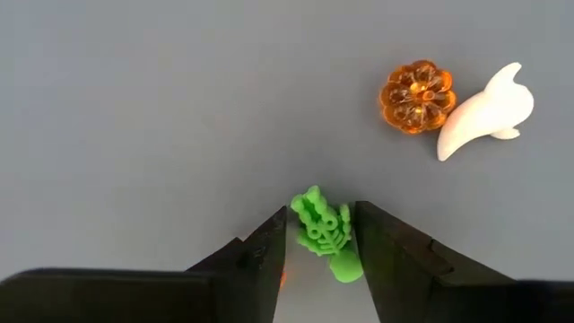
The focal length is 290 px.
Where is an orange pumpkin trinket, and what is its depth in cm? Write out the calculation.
Pixel: (417, 98)
Edges: (400, 128), (436, 66)
Size in the image = sqrt((436 - 400)^2 + (128 - 66)^2) = 72 px
Real size ≈ 2.3 cm
Depth = focal length * real size / size in the image = 290 * 2.3 / 72 = 9.3 cm
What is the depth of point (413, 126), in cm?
9.7
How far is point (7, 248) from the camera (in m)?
0.119
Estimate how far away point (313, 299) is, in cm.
11.9
